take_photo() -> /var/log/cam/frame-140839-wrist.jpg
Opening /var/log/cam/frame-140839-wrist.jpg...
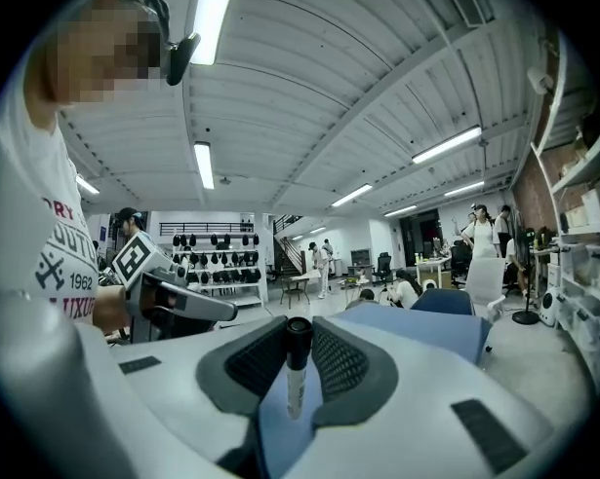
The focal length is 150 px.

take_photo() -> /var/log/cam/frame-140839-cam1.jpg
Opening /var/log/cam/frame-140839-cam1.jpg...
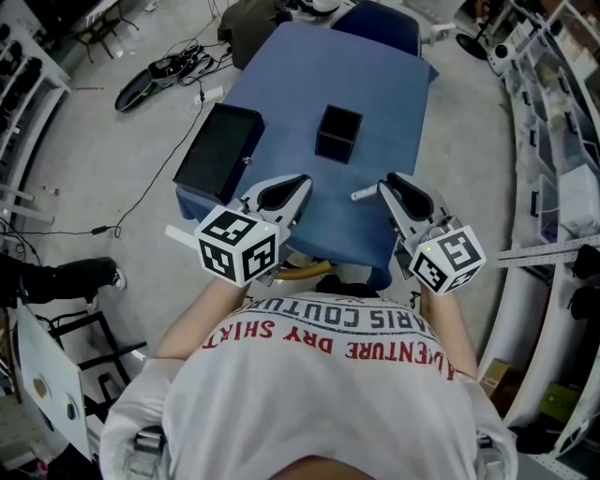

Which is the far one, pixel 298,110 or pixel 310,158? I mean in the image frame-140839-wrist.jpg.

Pixel 310,158

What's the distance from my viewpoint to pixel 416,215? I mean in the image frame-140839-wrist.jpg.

4.34 m

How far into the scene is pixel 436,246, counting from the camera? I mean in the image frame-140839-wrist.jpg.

3.11 m

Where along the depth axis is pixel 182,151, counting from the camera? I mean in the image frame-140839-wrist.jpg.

1.72 m

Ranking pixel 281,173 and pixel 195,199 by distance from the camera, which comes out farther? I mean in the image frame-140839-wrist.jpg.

Pixel 195,199

